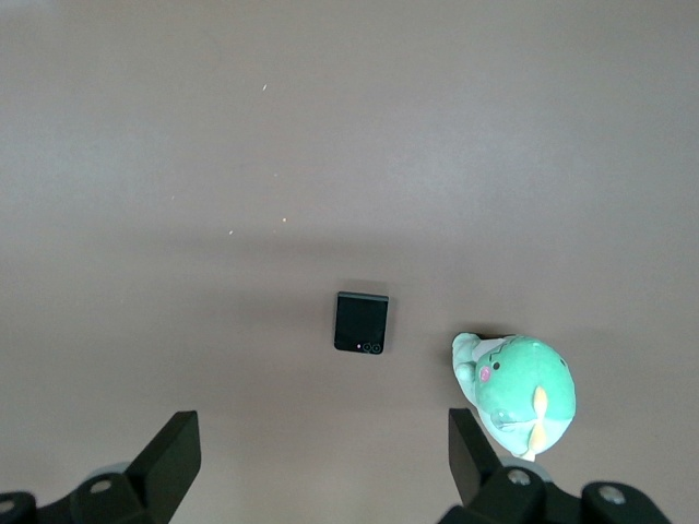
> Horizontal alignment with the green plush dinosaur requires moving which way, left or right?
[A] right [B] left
A
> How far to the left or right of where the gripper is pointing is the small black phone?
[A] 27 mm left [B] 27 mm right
B
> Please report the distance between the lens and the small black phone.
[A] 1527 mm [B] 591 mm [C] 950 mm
B
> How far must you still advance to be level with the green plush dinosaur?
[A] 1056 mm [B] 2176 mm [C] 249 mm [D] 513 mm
C
